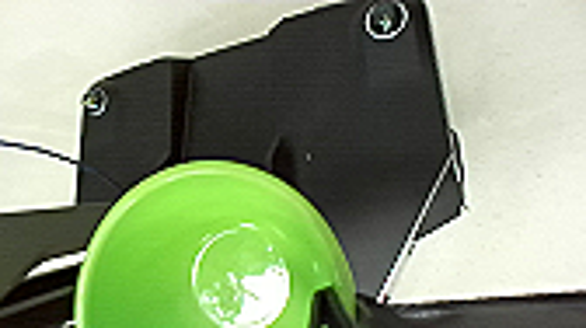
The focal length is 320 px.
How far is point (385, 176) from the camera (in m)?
0.398
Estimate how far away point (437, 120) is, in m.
0.388
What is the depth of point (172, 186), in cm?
14.3
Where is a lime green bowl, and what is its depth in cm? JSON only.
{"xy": [218, 256], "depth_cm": 17.5}
